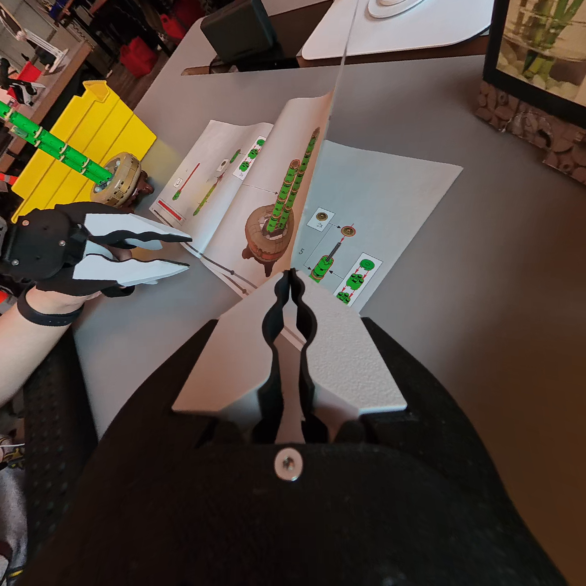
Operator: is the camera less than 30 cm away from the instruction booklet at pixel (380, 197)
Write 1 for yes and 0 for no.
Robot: 1
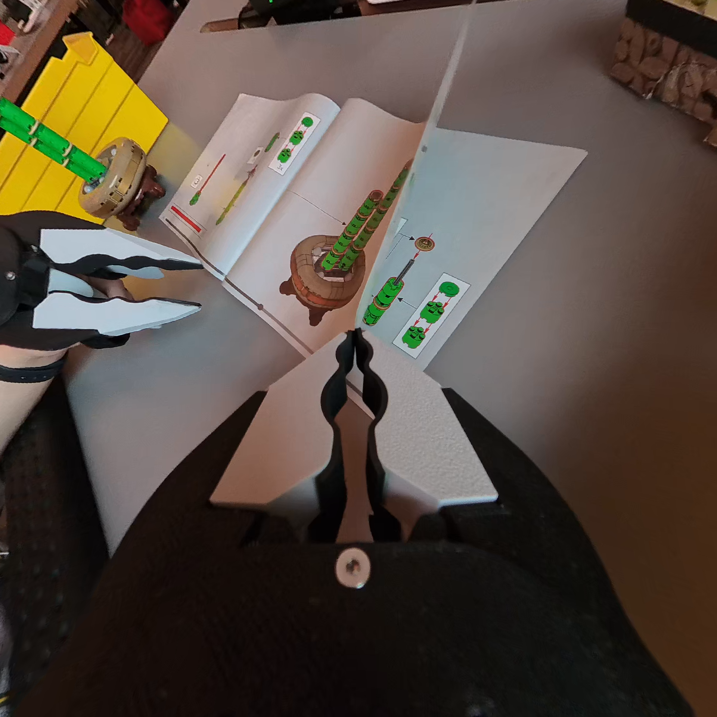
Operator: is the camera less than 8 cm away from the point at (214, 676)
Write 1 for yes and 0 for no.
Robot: 1
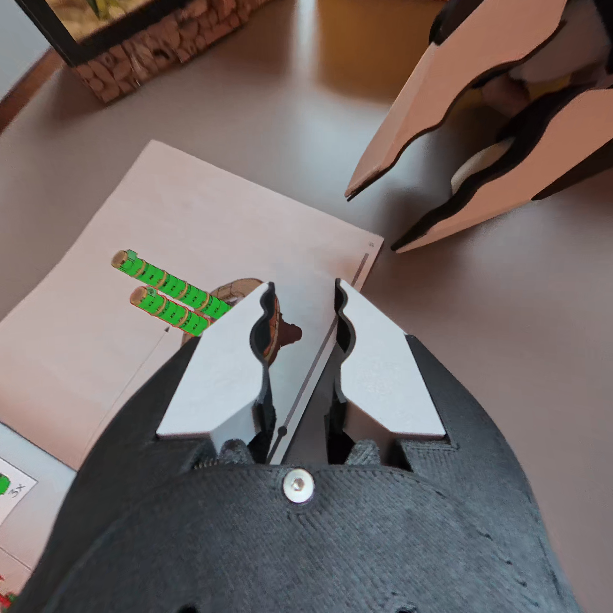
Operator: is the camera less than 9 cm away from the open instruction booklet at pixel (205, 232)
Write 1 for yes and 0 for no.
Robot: 0
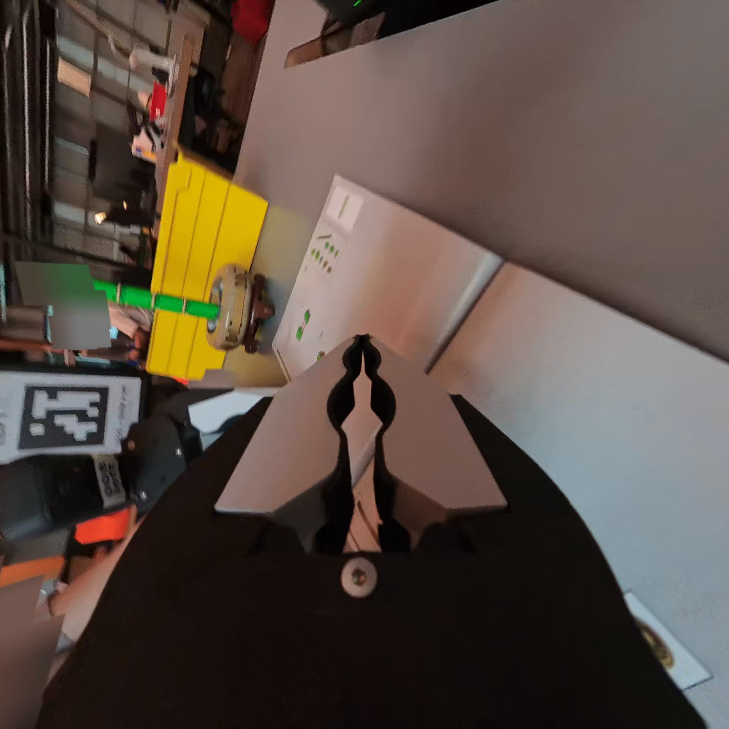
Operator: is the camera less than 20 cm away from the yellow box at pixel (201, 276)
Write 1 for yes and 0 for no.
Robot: 0
